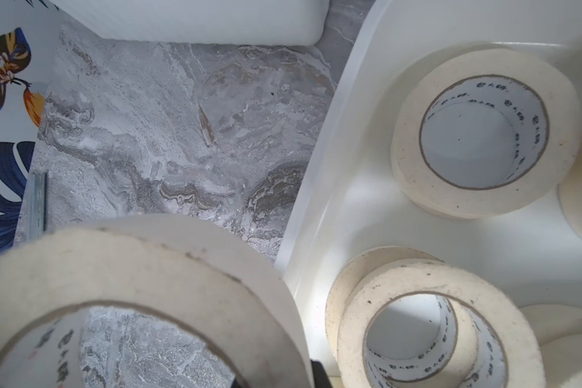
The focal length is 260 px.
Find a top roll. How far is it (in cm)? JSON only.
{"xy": [488, 129], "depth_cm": 22.7}
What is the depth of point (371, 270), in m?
0.210
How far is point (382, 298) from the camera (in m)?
0.178
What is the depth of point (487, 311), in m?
0.160
